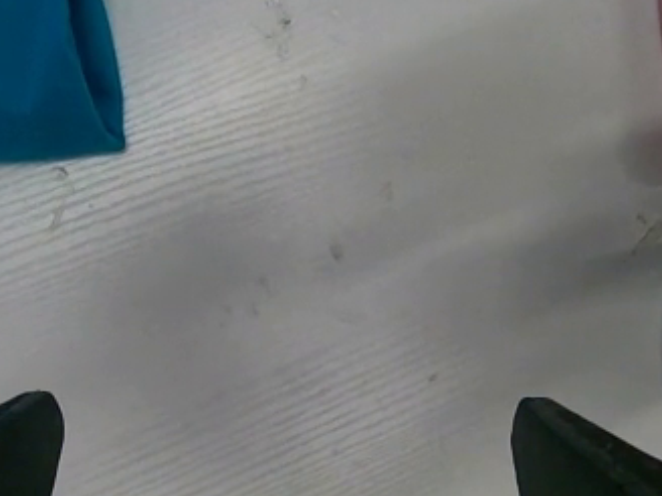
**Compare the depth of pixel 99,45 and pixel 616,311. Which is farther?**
pixel 616,311

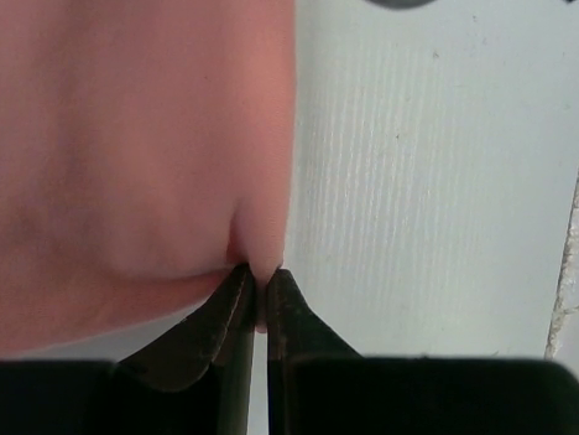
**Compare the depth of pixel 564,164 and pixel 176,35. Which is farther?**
pixel 564,164

